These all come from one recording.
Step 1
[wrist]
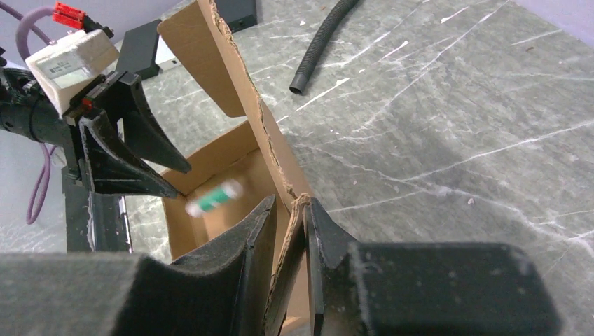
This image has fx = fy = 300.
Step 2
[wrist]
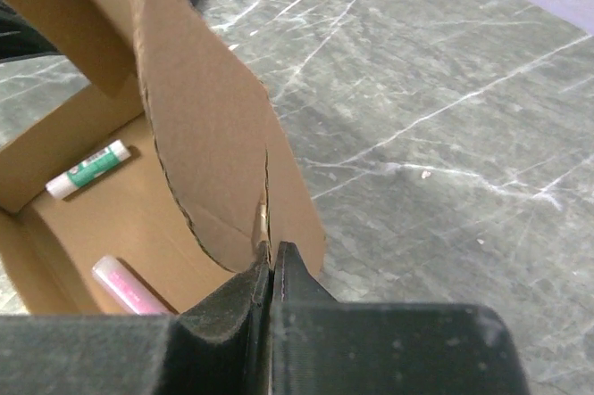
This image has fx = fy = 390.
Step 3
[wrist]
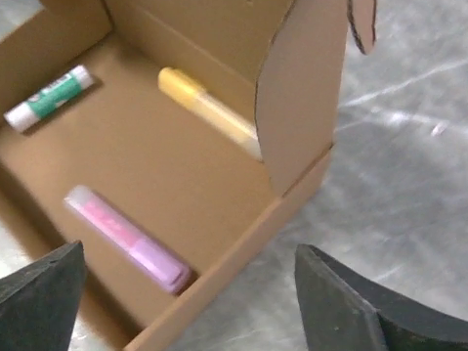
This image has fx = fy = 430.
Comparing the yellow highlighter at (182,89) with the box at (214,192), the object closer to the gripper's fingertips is the box.
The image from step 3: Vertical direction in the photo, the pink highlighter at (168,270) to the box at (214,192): up.
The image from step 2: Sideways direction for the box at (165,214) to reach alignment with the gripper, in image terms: right.
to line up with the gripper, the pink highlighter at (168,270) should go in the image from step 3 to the right.
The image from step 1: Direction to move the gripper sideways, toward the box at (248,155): left.
